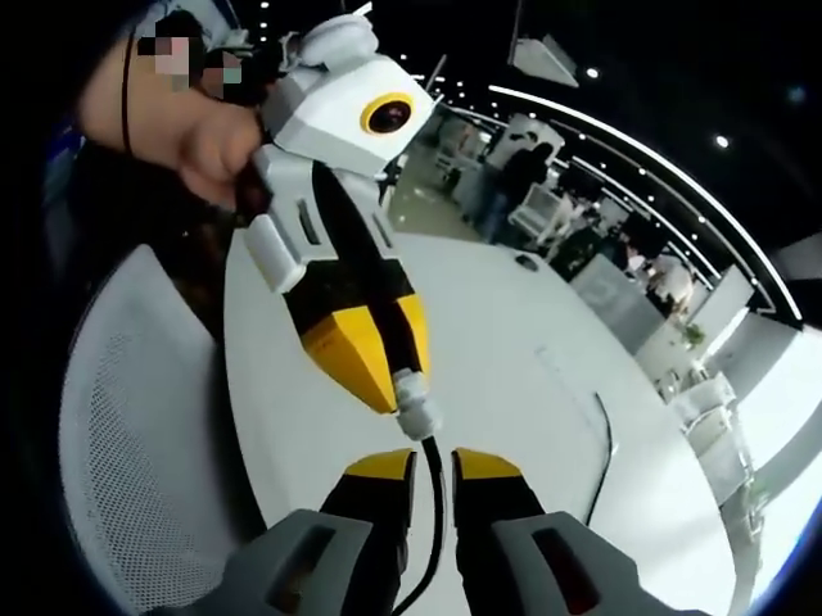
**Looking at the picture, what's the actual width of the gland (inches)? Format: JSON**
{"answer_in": 0.6}

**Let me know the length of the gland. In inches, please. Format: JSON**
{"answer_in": 1.3}

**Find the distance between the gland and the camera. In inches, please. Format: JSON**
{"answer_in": 4.3}

